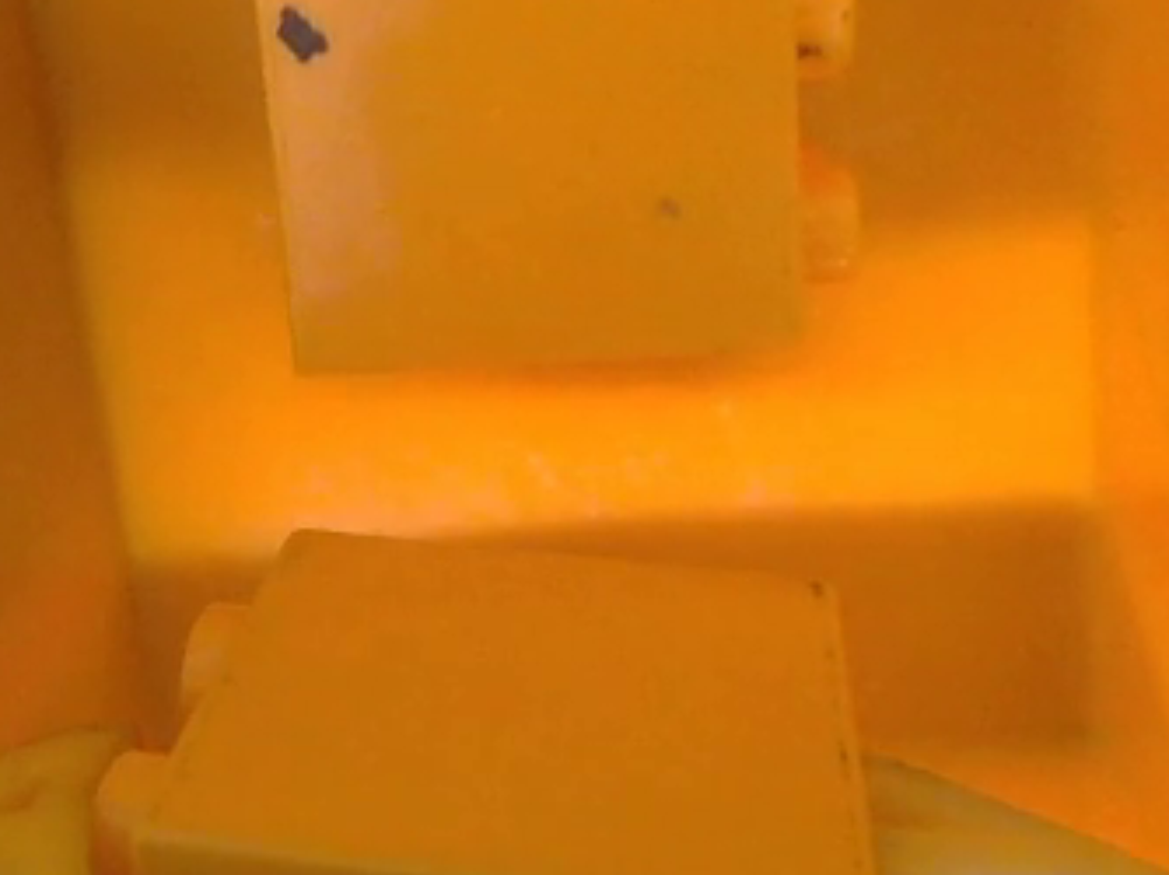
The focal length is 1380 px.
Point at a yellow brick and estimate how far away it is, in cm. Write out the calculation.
Location: (533, 124)
Endpoints: (282, 172), (795, 125)
Apparent size = √((795 - 282)² + (172 - 125)²) = 515 px
True size ≈ 3.7 cm
Distance from the camera = focal length · true size / apparent size = 1380 · 3.7 / 515 = 9.9 cm
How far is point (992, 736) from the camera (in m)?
0.139
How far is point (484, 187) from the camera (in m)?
0.100
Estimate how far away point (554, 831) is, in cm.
7.3
